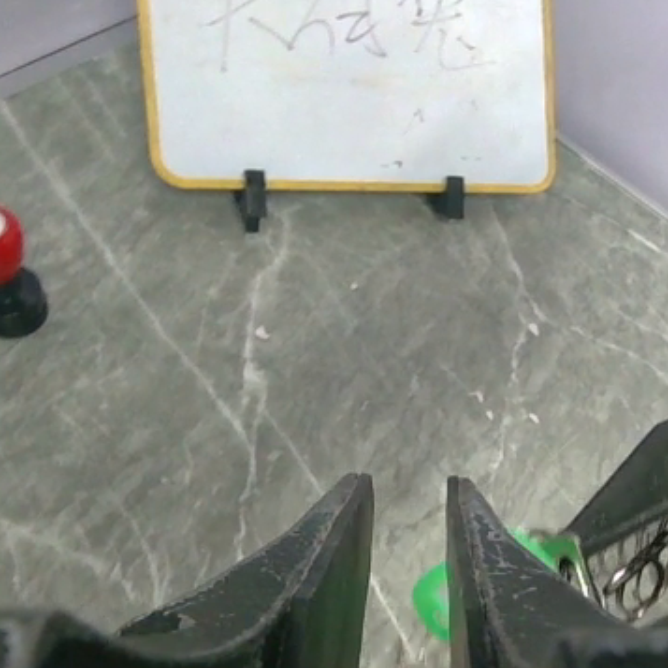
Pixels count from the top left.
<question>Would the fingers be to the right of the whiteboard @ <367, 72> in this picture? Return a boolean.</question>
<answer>True</answer>
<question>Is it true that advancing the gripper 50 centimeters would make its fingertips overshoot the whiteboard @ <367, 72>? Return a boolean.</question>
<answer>True</answer>
